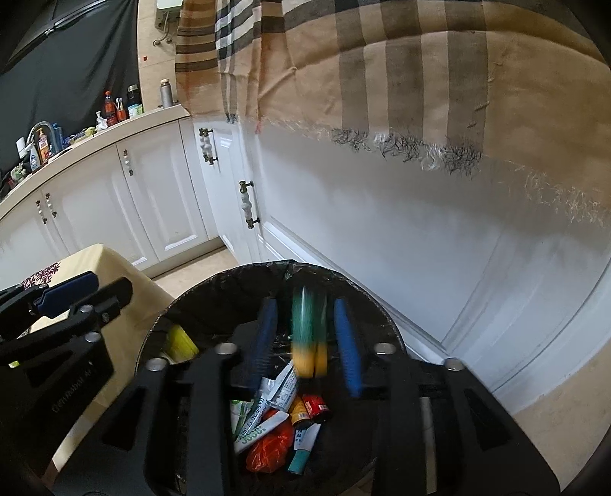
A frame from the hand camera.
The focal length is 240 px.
### is the spot at pixel (339, 127) nearer to camera compared to the spot at pixel (457, 320)
A: No
B: Yes
B

### 7cm — is the spot at pixel (374, 49) closer than that to the camera?
A: Yes
B: No
B

### How far is the spot at pixel (289, 437) from me, looking through this camera?
A: 10.1cm
B: 2.4cm
C: 20.8cm
D: 4.9cm
C

### Is the spot at pixel (221, 275) less than 20cm from the camera?
A: Yes
B: No
B

### Find the depth of the spot at pixel (388, 148).
A: 13.8cm
B: 1.3cm
C: 6.4cm
D: 2.9cm
A

### Looking at this photo, what's the depth of the spot at pixel (225, 382)?
A: 6.3cm
B: 11.2cm
C: 35.9cm
D: 20.1cm
A

